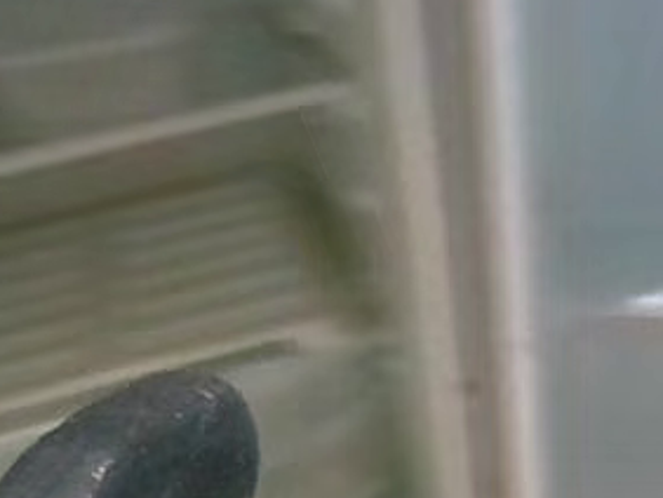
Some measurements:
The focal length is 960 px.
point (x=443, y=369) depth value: 59.3 cm
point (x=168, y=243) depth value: 81.7 cm
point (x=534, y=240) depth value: 40.7 cm
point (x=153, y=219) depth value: 85.4 cm
